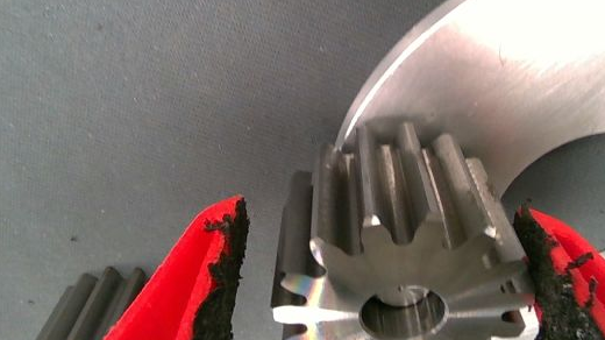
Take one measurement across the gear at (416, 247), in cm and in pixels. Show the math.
Actual size ≈ 4.6 cm
Opposite edges: (273, 313), (500, 209)
Size in the image = √((500 - 273)² + (313 - 209)²) = 250 px
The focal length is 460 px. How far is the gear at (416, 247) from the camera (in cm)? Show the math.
Distance = focal length · actual size / size in the image = 460 · 4.6 / 250 = 8.5 cm
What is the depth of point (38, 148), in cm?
11.5
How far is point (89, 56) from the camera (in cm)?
10.4
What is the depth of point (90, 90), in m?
0.11
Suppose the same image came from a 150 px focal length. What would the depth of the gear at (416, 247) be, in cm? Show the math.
Distance = focal length · actual size / size in the image = 150 · 4.6 / 250 = 2.8 cm
